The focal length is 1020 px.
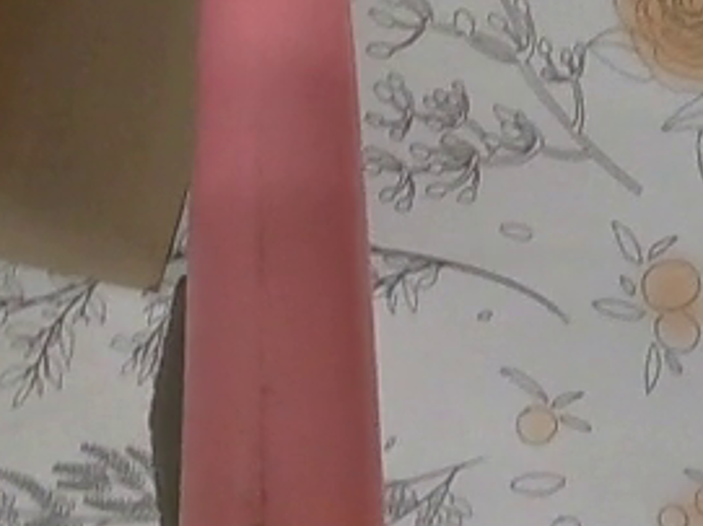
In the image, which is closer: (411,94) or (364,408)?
(364,408)

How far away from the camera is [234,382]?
6.7cm

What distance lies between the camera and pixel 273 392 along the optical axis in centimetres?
6.6

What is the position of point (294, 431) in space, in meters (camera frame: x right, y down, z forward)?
(-0.004, 0.011, 0.065)

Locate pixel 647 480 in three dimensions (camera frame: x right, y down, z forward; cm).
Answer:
(6.3, 4.7, 22.1)

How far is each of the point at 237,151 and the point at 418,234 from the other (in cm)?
15.3

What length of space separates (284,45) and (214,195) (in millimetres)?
12

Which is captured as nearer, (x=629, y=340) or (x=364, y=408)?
(x=364, y=408)

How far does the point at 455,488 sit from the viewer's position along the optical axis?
217mm

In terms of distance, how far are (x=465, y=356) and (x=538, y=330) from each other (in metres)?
0.017

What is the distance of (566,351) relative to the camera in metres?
0.223

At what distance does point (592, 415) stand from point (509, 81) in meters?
0.075

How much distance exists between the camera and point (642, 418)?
0.730 ft

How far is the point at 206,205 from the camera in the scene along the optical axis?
7.2 cm

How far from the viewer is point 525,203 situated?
226 millimetres

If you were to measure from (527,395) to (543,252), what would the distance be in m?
0.031

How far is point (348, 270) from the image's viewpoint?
0.234ft

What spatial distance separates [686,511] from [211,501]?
17.9 cm

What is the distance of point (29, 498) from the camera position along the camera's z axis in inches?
8.15

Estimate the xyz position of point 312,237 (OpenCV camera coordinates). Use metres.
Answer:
(-0.003, -0.002, 0.070)

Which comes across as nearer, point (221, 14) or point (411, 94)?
point (221, 14)
